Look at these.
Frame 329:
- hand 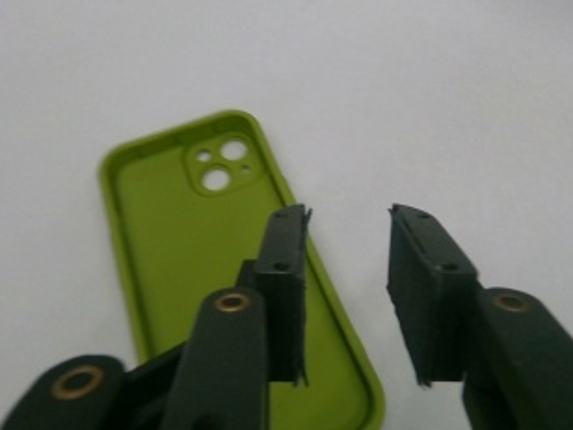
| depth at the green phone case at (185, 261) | 17.2 centimeters |
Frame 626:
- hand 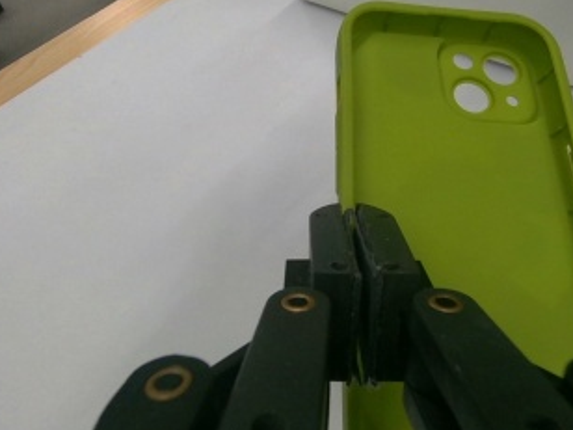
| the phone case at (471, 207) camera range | 10.3 centimeters |
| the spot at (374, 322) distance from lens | 7.5 centimeters |
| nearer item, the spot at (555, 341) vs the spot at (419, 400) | The spot at (419, 400) |
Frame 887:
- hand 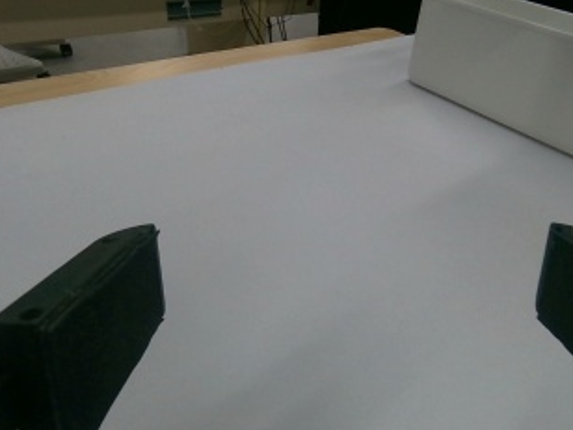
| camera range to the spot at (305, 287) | 21.5 centimeters |
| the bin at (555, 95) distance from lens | 33.9 centimeters |
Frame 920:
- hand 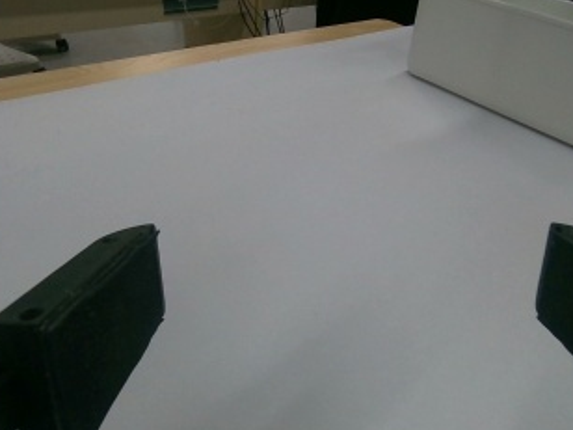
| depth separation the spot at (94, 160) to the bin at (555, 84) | 5.6 centimeters |
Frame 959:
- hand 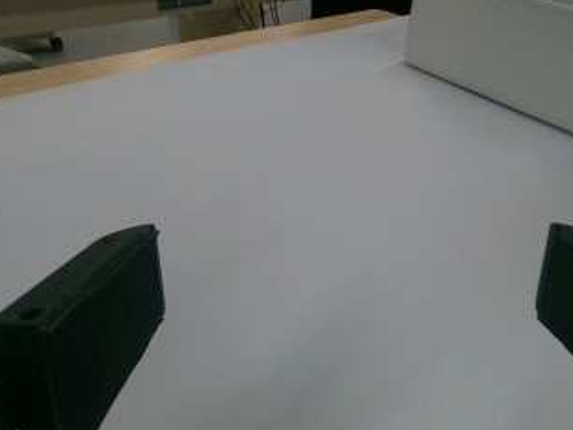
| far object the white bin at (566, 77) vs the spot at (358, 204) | The white bin at (566, 77) |
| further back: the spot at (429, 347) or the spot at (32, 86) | The spot at (32, 86) |
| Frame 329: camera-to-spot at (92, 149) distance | 20.6 centimeters |
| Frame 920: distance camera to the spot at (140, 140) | 30.3 centimeters |
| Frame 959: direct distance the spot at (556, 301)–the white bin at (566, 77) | 32.8 centimeters |
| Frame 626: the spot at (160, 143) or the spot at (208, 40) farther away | The spot at (208, 40) |
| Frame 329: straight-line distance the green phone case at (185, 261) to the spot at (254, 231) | 3.1 centimeters |
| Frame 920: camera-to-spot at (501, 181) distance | 30.0 centimeters |
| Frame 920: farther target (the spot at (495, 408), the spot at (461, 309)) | The spot at (461, 309) |
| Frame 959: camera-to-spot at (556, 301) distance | 8.5 centimeters |
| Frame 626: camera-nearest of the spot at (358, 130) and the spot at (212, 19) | The spot at (358, 130) |
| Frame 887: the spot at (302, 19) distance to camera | 182.7 centimeters |
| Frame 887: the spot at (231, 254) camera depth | 23.0 centimeters |
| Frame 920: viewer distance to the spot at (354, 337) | 18.8 centimeters |
